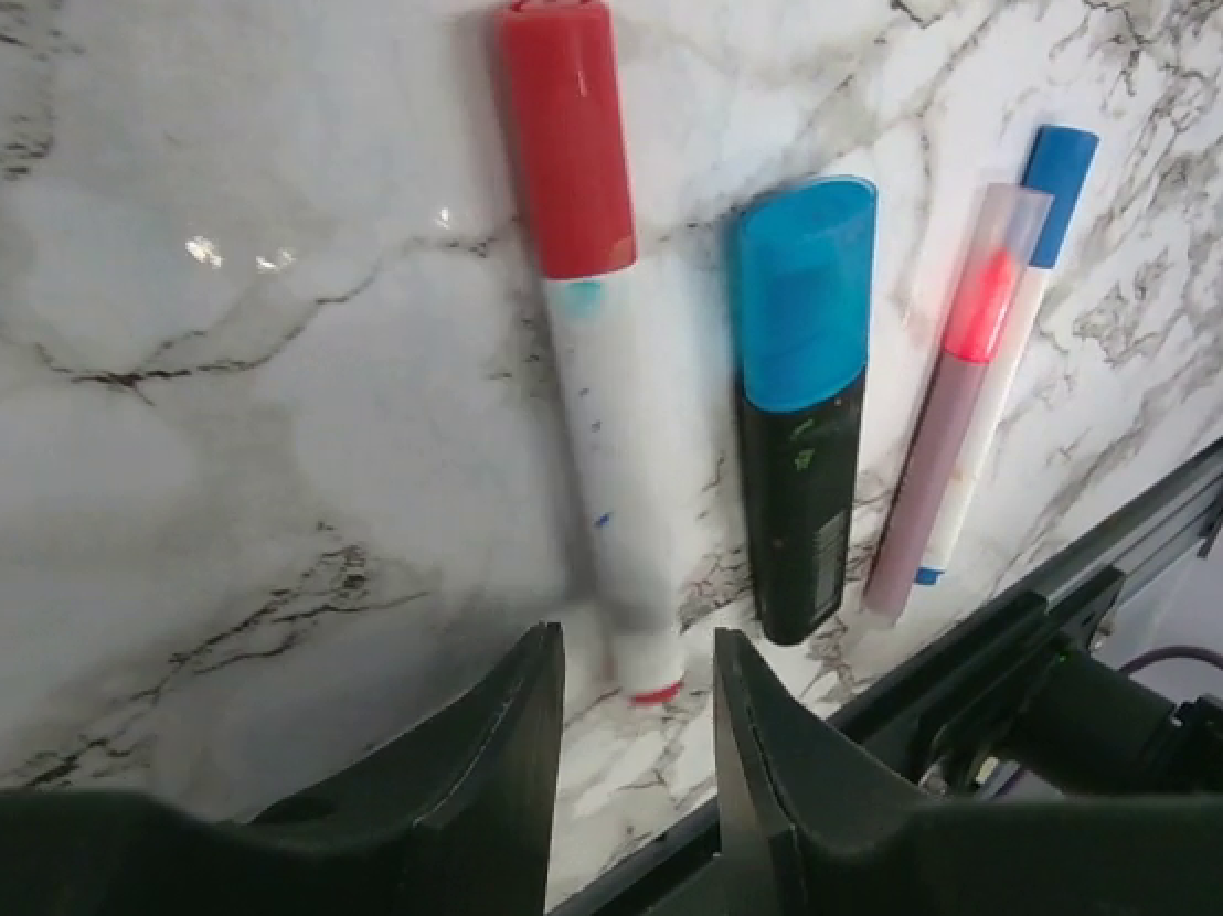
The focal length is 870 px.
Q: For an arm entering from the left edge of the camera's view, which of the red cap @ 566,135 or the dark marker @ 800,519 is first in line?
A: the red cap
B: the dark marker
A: A: the red cap
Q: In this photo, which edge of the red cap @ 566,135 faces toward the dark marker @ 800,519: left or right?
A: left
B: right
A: B: right
